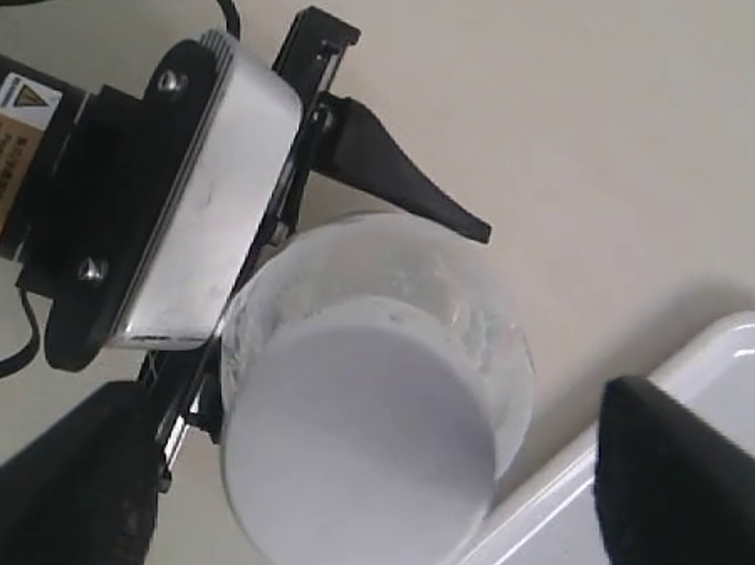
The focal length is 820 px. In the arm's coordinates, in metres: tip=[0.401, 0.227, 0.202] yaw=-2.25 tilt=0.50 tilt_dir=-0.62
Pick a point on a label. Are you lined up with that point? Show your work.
Label: at (5, 146)
Going straight down, the gripper lands at: (378, 369)
Gap right in the image ≈ -0.108 m
Gap up in the image ≈ 0.067 m
Image right, in the arm's axes = (cos(yaw), sin(yaw)) = (cos(-2.25), sin(-2.25)) = (-0.628, -0.778)
Image up, in the arm's axes = (-sin(yaw), cos(yaw)) = (0.778, -0.628)
Move = gap right × image right + gap up × image up = -0.108 × (-0.628, -0.778) + 0.067 × (0.778, -0.628) = (0.120, 0.042) m
New position = tip + move = (0.401, 0.227) + (0.120, 0.042) = (0.521, 0.269) m
Distance to move = √(0.120² + 0.042²) = 0.127 m
Lined up (within 0.02 m)? 0.127 ≥ 0.02, so no
